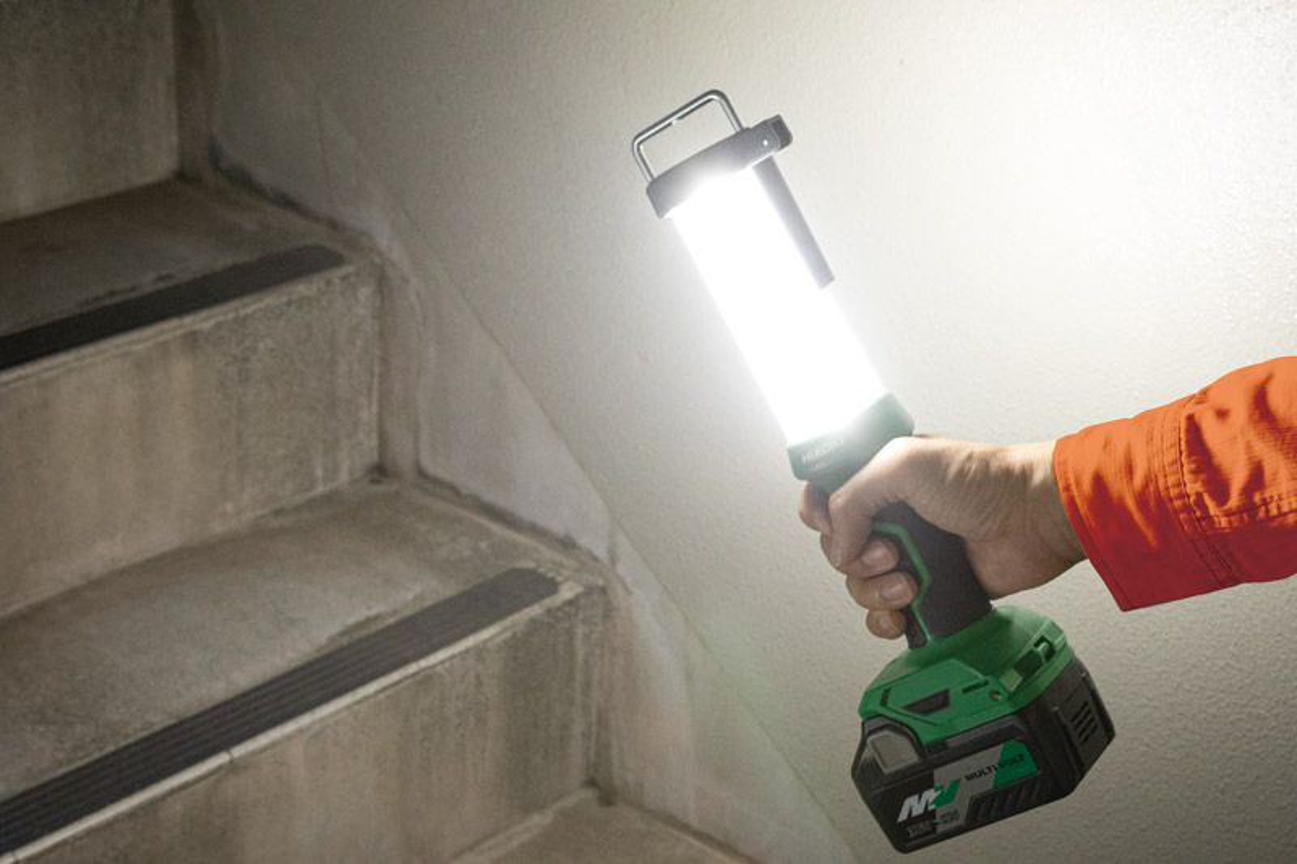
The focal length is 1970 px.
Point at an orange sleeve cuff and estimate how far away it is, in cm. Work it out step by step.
Pixel: (1137, 509)
Endpoints: (1101, 423), (1172, 598)
Span in pixels = √((1172 − 1101)² + (598 − 423)²) = 189 px
True span ≈ 9.0 cm
Distance from the camera = focal length × true span / span in pixels = 1970 × 9.0 / 189 = 93.8 cm
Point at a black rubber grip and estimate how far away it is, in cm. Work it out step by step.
Pixel: (941, 576)
Endpoints: (898, 503), (958, 631)
Span in pixels = √((958 − 898)² + (631 − 503)²) = 141 px
True span ≈ 7.3 cm
Distance from the camera = focal length × true span / span in pixels = 1970 × 7.3 / 141 = 102.0 cm
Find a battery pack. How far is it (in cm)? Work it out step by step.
Pixel: (981, 764)
Endpoints: (864, 803), (1111, 722)
Span in pixels = √((1111 − 864)² + (803 − 722)²) = 260 px
True span ≈ 13.4 cm
Distance from the camera = focal length × true span / span in pixels = 1970 × 13.4 / 260 = 101.5 cm
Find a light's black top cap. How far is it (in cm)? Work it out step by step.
Pixel: (717, 162)
Endpoints: (649, 198), (787, 125)
Span in pixels = √((787 − 649)² + (198 − 125)²) = 156 px
True span ≈ 7.6 cm
Distance from the camera = focal length × true span / span in pixels = 1970 × 7.6 / 156 = 96.0 cm
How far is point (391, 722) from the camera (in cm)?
133.1
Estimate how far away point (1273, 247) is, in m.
0.949
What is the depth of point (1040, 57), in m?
0.986
